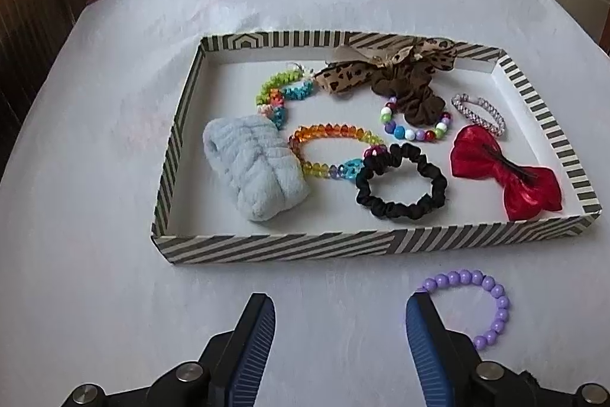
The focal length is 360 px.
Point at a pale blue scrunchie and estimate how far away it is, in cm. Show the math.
Pixel: (247, 152)
Opposite edges: (222, 182), (286, 142)
Size in pixels = sqrt((286 - 222)^2 + (182 - 142)^2) = 75 px
Physical size: about 5.2 cm
Distance = focal length * physical size / size in pixels = 360 * 5.2 / 75 = 25.0 cm
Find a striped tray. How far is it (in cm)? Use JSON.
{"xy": [274, 240], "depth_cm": 20.5}
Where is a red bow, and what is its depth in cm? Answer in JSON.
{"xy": [530, 189], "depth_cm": 27.1}
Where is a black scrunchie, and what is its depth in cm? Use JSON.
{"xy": [382, 160], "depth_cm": 26.8}
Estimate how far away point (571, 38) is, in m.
0.47
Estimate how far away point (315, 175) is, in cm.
27.3
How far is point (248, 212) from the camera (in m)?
0.23
